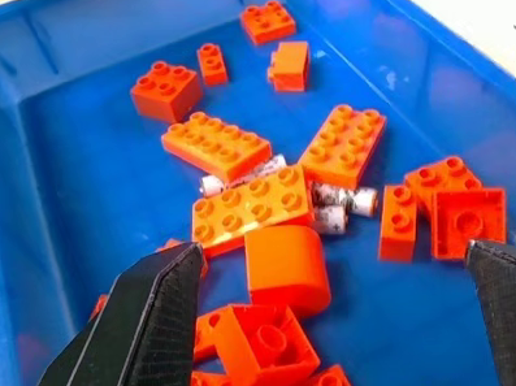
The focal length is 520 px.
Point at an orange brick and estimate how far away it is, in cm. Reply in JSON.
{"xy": [335, 159], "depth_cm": 25.4}
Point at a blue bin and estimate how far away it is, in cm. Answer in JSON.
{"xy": [76, 194], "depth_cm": 28.1}
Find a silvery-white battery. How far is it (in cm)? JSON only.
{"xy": [211, 187], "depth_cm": 26.4}
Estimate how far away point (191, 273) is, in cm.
9.2
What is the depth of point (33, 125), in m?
0.323
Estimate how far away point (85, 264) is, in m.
0.249
